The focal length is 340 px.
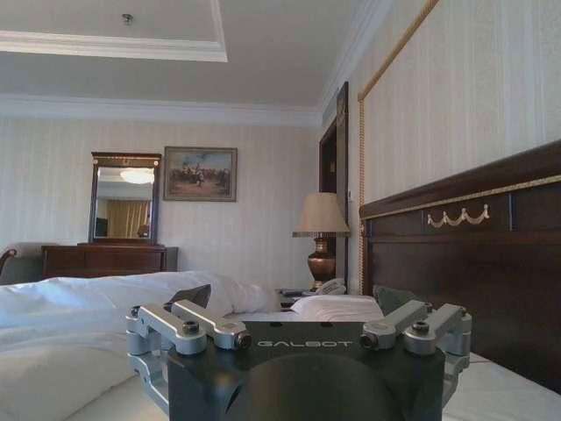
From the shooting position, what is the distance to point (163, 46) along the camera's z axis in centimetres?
273.2

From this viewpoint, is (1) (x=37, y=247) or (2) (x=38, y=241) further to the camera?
(2) (x=38, y=241)

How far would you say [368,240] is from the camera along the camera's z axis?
6.221 ft

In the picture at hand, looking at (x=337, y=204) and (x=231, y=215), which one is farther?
(x=231, y=215)

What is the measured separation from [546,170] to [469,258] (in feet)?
1.14

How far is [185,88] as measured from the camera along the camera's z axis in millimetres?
3281

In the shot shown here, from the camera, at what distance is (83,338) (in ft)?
2.63

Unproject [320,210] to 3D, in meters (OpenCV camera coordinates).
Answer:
(0.304, -0.021, 2.344)

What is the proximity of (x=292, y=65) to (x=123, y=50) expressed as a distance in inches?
53.73

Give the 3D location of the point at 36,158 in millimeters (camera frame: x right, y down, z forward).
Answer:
(-2465, -565, 3509)

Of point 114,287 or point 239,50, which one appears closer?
point 114,287

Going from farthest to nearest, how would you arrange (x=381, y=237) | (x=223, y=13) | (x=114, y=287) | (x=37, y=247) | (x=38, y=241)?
(x=38, y=241), (x=37, y=247), (x=223, y=13), (x=381, y=237), (x=114, y=287)

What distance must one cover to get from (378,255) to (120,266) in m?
2.33

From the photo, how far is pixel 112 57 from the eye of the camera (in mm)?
2767

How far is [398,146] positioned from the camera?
1653 mm

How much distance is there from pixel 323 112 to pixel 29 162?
3.07m

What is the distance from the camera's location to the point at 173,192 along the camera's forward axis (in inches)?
140.36

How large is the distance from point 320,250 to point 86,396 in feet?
5.95

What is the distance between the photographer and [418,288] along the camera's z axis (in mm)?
1325

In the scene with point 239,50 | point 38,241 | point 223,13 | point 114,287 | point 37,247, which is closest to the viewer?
point 114,287

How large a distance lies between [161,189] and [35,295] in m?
2.81

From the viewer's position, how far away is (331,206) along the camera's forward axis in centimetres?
236.6

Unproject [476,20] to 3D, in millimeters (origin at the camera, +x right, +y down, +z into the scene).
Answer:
(635, -609, 1075)
